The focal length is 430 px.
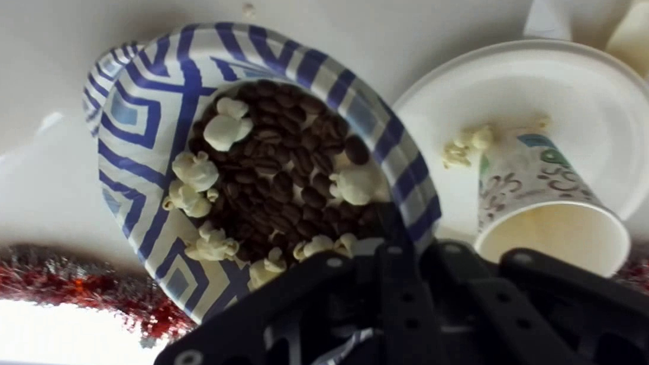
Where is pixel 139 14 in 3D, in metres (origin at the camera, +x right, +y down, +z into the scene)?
(-0.150, -0.137, 0.352)

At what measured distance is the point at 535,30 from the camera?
304 mm

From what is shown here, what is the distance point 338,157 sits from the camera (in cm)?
17.0

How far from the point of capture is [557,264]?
4.75 inches

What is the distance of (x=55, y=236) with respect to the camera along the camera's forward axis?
1.757ft

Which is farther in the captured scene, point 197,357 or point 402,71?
point 402,71

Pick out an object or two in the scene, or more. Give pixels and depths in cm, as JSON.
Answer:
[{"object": "white plate", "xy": [584, 95], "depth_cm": 31.7}]

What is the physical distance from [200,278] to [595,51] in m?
0.29

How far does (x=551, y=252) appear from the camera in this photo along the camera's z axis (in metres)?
0.33

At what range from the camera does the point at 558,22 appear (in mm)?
299

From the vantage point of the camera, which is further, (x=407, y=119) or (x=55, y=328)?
(x=55, y=328)

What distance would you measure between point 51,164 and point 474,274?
0.49 meters

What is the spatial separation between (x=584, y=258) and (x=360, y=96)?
0.840ft

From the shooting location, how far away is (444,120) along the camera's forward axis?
0.35 m

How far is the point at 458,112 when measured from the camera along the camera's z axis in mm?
346

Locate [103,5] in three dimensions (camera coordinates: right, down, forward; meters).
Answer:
(-0.181, -0.145, 0.353)

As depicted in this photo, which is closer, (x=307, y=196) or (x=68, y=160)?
(x=307, y=196)

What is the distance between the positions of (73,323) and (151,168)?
508mm
